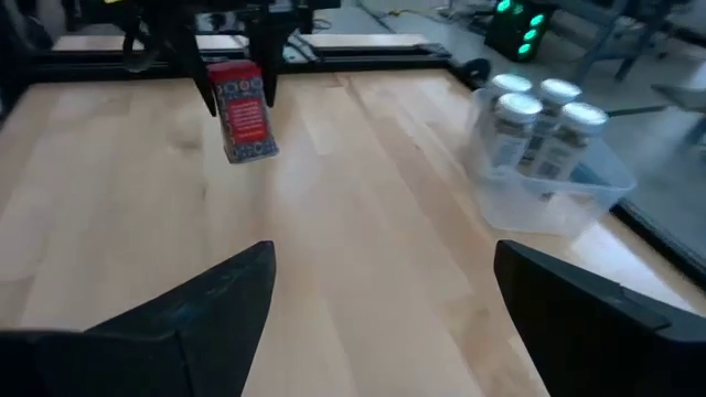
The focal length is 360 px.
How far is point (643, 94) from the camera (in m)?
3.047
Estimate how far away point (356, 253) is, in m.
0.363
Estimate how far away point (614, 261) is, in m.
0.392
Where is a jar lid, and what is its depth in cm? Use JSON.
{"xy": [519, 109], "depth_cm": 39.6}
